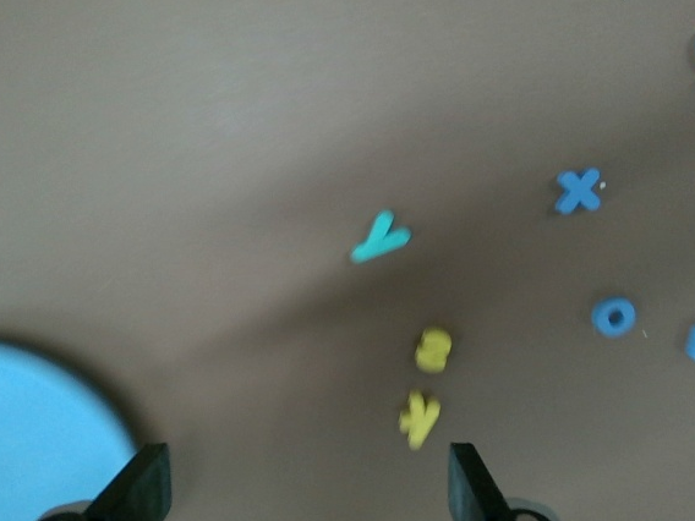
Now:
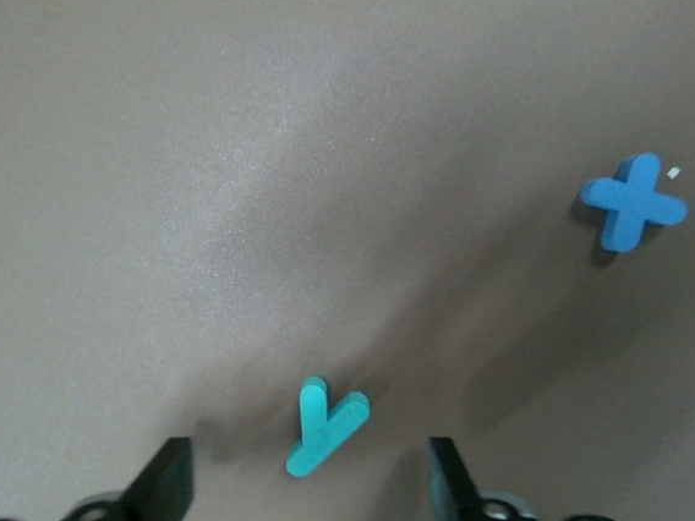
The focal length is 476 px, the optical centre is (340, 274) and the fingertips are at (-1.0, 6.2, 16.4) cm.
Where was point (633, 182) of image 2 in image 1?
[583, 181]
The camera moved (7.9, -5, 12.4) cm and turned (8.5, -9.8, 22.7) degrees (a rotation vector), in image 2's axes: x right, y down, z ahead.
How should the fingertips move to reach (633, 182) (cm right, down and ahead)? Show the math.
Same point in image 1: (583, 181)
Lens distortion: small
Without the rotation = (583, 181) rotated by (-8.5, 9.8, -22.7) degrees = (637, 137)
Shift in y = 137 - 182 = -45 px
Pixels from centre = 137 - 274 = -137 px
Depth = (focal length · move down - pixels from centre · move ahead) / shift = (476 · (-5) - (-137) · 12.4) / (-45) = (-2380 - (-1698.8)) / (-45) = -681.2 / (-45) = 15.1 cm
Right of the camera = (x - centre x) · depth / focal length = (633 - 340) · 15.1 / 476 = 9.3 cm
Down from the camera = (y - centre y) · depth / focal length = (182 - 274) · 15.1 / 476 = -2.9 cm
Offset = (right, down, depth) - fingertips = (9.3, -2.9, 15.1) - (-1.0, 6.2, 16.4) = (10.3, -9.1, -1.3) cm
If I closed now, would that point be between the fingertips? no
